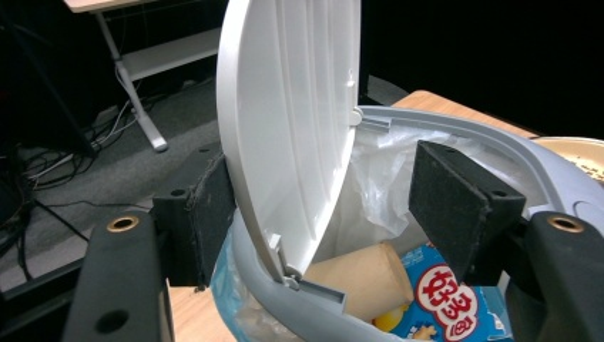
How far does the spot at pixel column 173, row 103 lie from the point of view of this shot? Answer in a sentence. The spot at pixel column 173, row 103 lies at roughly 2.038 m from the camera.
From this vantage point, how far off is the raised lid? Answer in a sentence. The image puts the raised lid at a depth of 0.139 m.
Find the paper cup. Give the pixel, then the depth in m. column 369, row 278, 0.260 m
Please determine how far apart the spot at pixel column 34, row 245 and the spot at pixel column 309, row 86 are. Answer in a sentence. The actual distance between the spot at pixel column 34, row 245 and the spot at pixel column 309, row 86 is close to 1.565 m.
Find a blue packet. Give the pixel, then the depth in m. column 449, row 299, 0.245 m
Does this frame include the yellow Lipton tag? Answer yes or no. No
